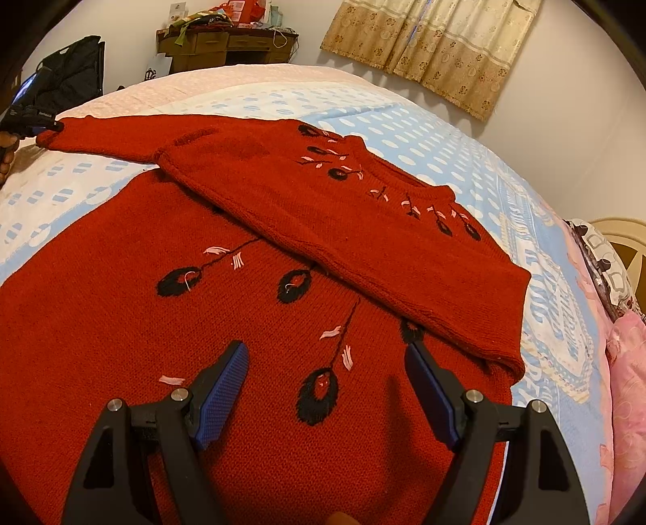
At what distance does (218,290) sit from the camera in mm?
125

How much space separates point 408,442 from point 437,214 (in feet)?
0.799

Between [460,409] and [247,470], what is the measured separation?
0.084m

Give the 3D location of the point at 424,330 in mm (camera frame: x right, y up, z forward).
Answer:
(66, -34, 152)

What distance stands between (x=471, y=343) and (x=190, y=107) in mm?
488

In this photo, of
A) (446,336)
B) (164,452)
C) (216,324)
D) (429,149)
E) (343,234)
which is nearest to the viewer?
(164,452)

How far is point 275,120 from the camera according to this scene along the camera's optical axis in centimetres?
29.3

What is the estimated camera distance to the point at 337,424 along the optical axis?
99mm

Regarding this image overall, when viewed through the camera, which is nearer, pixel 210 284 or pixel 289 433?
pixel 289 433

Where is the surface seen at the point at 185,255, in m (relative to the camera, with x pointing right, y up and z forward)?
(-0.084, 0.014, 0.132)

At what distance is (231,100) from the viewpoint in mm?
341

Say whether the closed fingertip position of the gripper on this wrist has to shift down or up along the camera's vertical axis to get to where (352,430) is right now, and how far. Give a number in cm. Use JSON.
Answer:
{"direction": "down", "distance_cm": 3.3}

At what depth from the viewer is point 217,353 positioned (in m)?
0.104

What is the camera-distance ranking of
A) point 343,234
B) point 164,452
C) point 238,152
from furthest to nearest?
point 238,152
point 343,234
point 164,452

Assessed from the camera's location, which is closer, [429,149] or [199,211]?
[199,211]

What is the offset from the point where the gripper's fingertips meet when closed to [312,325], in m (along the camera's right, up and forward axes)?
(-0.008, 0.012, 0.001)

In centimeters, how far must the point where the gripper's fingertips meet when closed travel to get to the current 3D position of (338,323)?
1.5

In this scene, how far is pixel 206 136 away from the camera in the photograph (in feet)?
0.654

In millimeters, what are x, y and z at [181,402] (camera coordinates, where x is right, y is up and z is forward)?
(-46, -40, 63)

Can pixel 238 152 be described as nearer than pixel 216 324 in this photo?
No

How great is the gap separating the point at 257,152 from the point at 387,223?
0.483 ft

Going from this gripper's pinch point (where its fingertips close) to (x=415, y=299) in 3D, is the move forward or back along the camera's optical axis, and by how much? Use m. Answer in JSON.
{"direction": "forward", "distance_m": 0.026}

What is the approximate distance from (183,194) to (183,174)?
2.2cm

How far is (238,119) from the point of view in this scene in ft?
0.919

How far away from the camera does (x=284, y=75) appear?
0.561 meters

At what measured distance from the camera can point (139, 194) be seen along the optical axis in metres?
0.149

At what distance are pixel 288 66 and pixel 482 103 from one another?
1.460 metres
